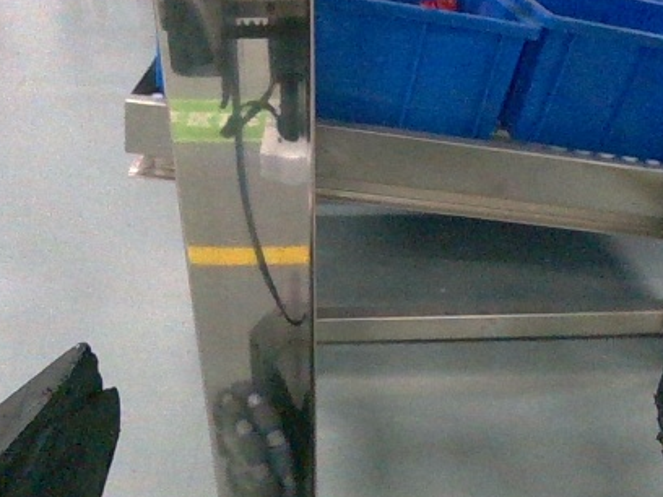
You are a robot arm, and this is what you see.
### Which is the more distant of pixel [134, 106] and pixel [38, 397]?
Pixel [134, 106]

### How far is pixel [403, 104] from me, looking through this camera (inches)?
~33.3 inches

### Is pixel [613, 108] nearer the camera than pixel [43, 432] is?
No

